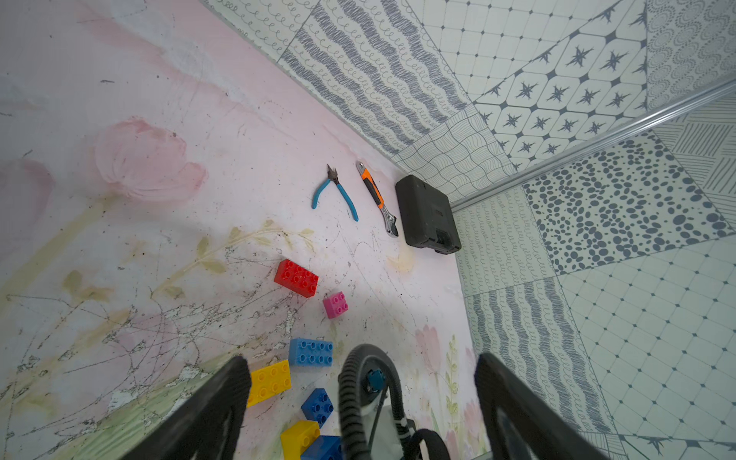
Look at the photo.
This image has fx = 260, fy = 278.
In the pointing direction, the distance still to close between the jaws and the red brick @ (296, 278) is 25.0 centimeters.
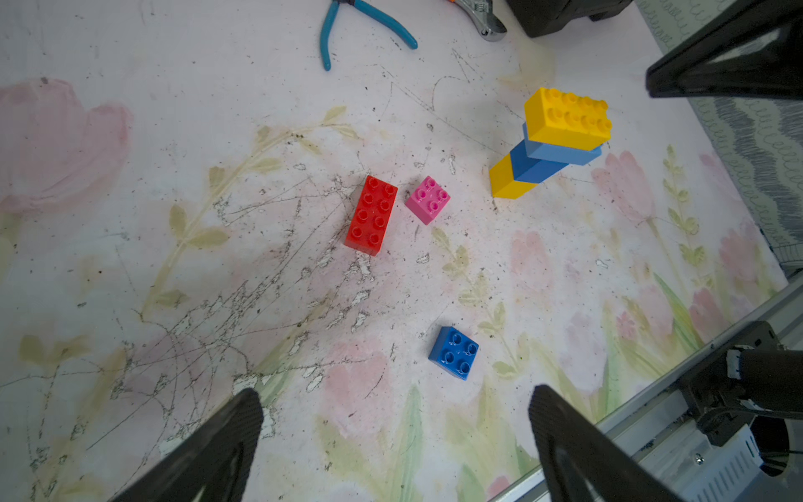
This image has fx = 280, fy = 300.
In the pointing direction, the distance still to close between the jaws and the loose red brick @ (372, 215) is 17.8 centimeters.
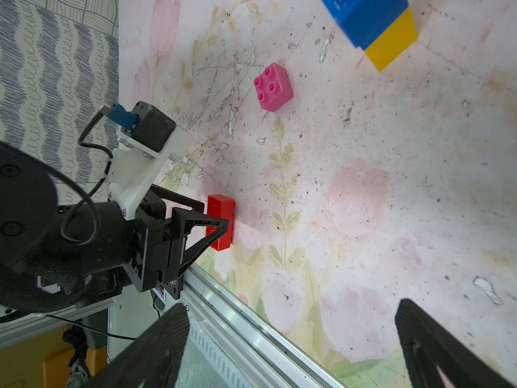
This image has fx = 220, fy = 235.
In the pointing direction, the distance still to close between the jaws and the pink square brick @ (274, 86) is 16.9 centimeters.
